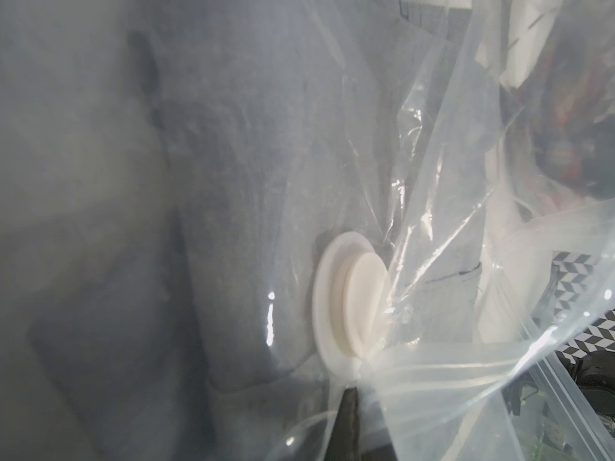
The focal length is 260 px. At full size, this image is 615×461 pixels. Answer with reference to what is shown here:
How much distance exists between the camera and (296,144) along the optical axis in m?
0.073

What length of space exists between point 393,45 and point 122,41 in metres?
0.093

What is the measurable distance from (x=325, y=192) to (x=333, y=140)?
1.6cm

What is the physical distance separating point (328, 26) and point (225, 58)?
38 millimetres

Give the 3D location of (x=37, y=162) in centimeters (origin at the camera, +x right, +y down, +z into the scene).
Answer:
(-5.1, -1.2, 5.4)

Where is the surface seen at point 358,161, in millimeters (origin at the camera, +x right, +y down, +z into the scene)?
(20, -24, 97)

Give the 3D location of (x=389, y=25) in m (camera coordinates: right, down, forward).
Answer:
(0.033, -0.076, 0.101)

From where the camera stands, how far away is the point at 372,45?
0.095m

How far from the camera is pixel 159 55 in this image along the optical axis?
2.30 inches

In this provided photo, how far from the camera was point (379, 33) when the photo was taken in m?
0.097

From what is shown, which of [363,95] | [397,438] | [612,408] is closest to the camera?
[363,95]

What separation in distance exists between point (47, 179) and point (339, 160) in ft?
0.235

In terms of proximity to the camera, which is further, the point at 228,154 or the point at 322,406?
the point at 322,406

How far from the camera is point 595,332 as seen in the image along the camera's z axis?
0.499m

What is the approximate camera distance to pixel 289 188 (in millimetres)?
73

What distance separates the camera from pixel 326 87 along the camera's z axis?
80 millimetres

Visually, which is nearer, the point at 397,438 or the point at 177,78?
the point at 177,78

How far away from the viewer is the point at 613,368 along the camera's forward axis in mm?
294

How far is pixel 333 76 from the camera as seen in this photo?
8.1 centimetres

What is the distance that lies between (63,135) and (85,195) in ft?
0.037

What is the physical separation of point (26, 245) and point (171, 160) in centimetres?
3.1

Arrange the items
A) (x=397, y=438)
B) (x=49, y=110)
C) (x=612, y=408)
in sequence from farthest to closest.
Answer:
1. (x=612, y=408)
2. (x=397, y=438)
3. (x=49, y=110)

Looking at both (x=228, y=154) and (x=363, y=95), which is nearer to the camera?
(x=228, y=154)
